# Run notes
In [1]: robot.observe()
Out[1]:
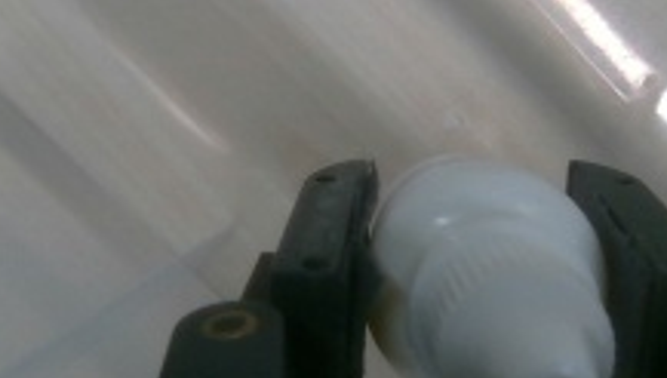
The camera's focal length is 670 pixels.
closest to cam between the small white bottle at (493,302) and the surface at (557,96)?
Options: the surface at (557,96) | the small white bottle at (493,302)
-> the small white bottle at (493,302)
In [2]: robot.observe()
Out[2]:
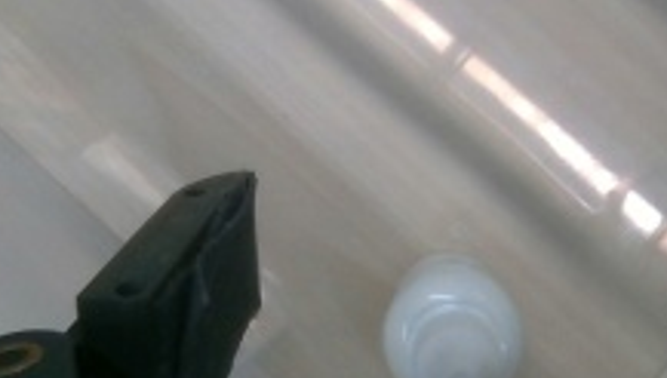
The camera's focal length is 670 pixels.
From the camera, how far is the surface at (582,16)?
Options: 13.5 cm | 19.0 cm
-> 19.0 cm
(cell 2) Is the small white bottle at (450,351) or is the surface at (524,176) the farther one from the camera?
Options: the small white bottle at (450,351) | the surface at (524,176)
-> the surface at (524,176)
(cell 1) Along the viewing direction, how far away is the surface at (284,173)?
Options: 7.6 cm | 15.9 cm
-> 15.9 cm
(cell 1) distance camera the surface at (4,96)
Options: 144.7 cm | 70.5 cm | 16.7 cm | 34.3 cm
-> 16.7 cm
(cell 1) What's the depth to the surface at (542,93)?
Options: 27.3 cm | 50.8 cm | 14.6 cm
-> 14.6 cm
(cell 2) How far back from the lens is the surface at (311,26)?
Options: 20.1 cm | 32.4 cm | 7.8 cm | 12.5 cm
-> 20.1 cm
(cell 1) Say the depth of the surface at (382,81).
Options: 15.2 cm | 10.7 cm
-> 15.2 cm
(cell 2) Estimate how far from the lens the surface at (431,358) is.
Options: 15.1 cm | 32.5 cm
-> 15.1 cm
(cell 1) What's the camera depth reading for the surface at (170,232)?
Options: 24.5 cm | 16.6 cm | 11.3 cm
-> 16.6 cm
